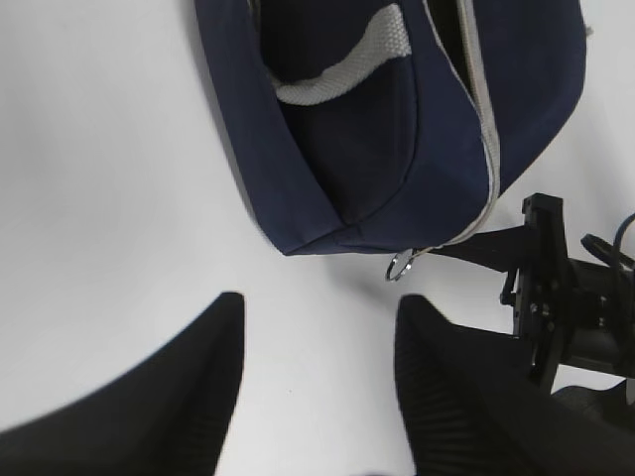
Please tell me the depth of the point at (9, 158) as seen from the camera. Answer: Its depth is about 0.331 metres.
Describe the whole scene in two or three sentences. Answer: A dark navy fabric bag with light grey trim and a zipper lies on a plain white surface at the top of the view. Two dark, blurry gripper fingers reach in from the bottom edge. On the right, a black mechanical device with a dark cable extends toward the bag's lower edge, near a small metal ring.
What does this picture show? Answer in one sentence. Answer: It shows a navy fabric bag on a white surface, with dark gripper fingers at the bottom and a black mechanical device reaching toward the bag from the right.
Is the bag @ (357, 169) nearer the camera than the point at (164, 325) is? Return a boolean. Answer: True
